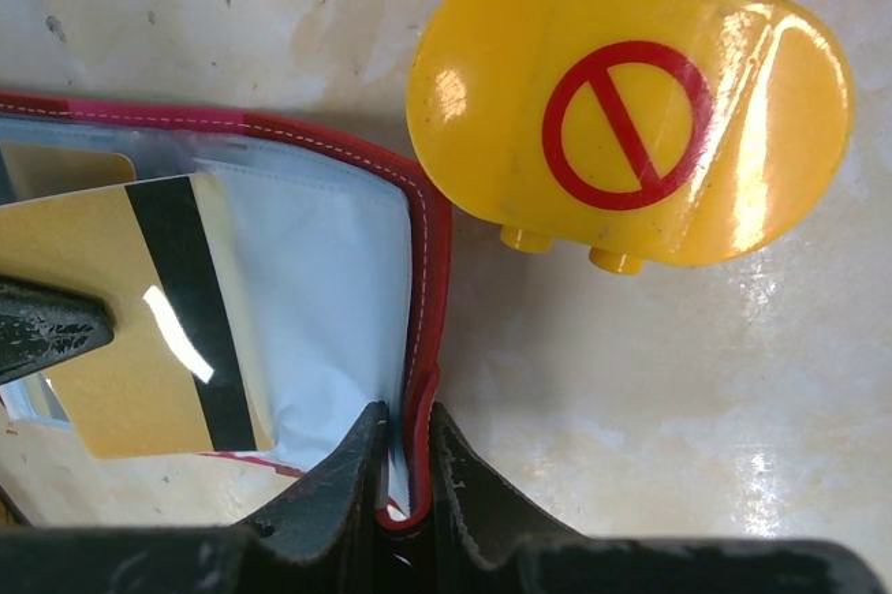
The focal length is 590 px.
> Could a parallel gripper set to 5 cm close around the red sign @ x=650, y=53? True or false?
True.
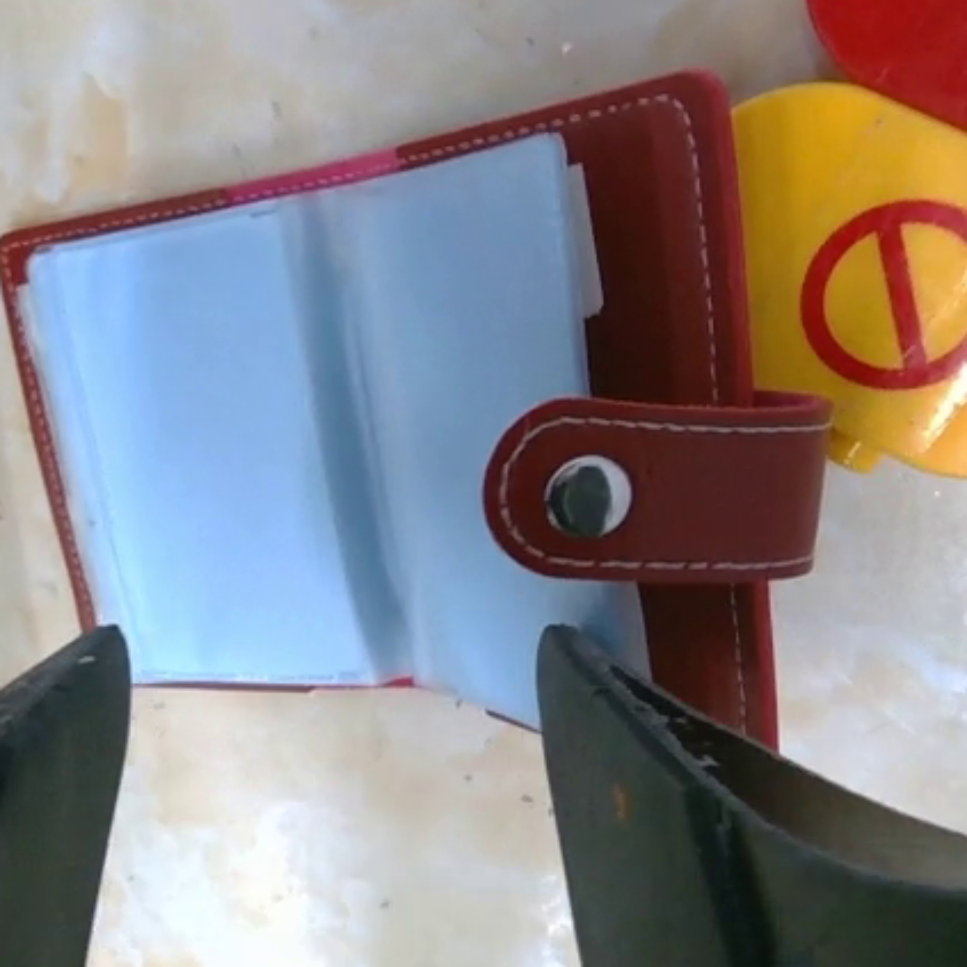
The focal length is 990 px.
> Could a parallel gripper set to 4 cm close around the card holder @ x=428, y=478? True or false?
False.
